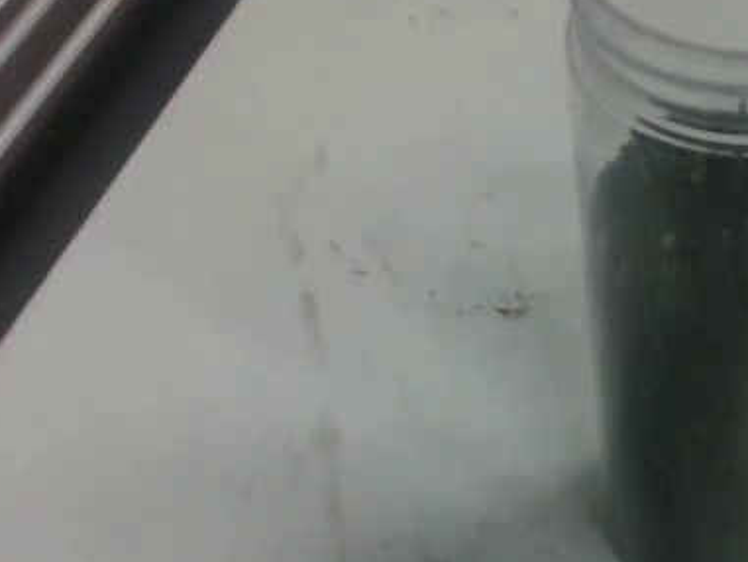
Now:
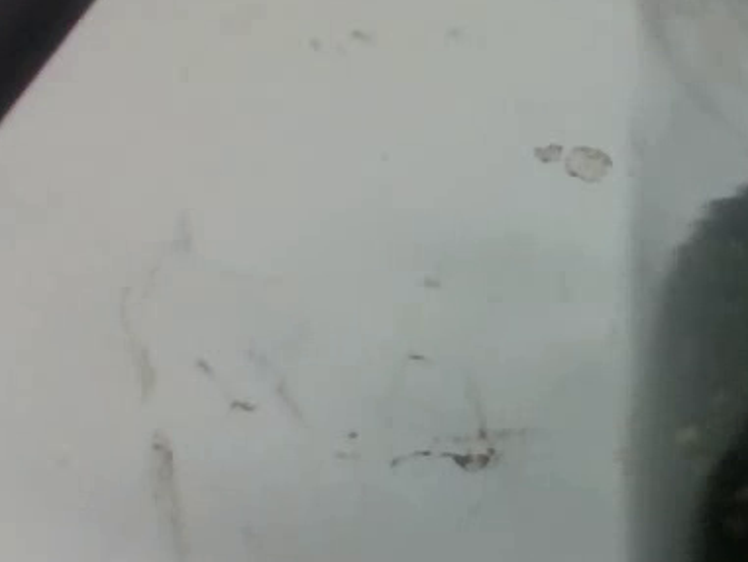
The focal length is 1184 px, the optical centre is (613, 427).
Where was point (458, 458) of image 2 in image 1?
[502, 310]
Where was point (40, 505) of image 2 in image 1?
[231, 331]
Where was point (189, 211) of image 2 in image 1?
[322, 140]
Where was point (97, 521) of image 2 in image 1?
[268, 341]
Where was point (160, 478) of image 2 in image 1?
[307, 316]
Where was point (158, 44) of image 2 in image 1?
[298, 17]
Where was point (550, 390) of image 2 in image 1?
[565, 268]
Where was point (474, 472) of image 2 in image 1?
[512, 319]
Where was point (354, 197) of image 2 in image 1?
[436, 133]
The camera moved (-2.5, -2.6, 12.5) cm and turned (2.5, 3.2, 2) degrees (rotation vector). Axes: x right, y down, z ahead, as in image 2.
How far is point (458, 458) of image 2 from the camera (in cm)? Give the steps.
Same point in image 1: (502, 310)
Lens distortion: small
Corrected for the turn = (502, 310) rotated by (-2.5, -3.2, -2) degrees = (432, 366)
Disparity in y = 366 − 458 = -92 px
Pixels from centre = 366 − 427 = -61 px
Depth = (focal length × move down − pixels from centre × move ahead) / disparity = (1184 × (-2.6) − (-61) × 12.5) / (-92) = (-3078.4 − (-762.5)) / (-92) = -2315.9 / (-92) = 25.2 cm
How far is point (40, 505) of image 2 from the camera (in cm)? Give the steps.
Same point in image 1: (231, 331)
Lens distortion: small
Corrected for the turn = (231, 331) rotated by (-2.5, -3.2, -2) degrees = (155, 396)
Disparity in x = 155 − 40 = 115 px
Pixels from centre = 155 − 613 = -458 px
Depth = (focal length × move right − pixels from centre × move ahead) / disparity = (1184 × (-2.5) − (-458) × 12.5) / 115 = (-2960 − (-5725)) / 115 = 2765 / 115 = 24.0 cm
